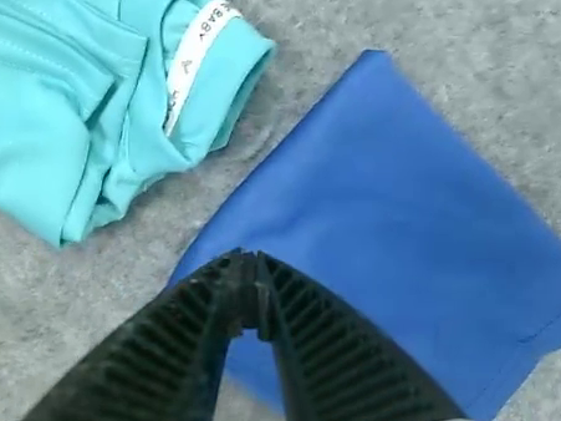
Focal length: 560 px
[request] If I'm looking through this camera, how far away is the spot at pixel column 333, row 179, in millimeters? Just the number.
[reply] 247
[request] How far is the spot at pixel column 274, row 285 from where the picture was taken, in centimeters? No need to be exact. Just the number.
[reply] 12
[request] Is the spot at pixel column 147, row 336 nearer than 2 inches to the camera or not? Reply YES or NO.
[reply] NO
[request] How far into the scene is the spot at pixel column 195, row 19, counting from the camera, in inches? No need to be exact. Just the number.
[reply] 8
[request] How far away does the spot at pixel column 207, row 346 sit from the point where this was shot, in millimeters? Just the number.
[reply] 104
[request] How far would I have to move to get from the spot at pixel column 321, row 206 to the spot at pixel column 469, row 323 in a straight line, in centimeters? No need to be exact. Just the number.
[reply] 10
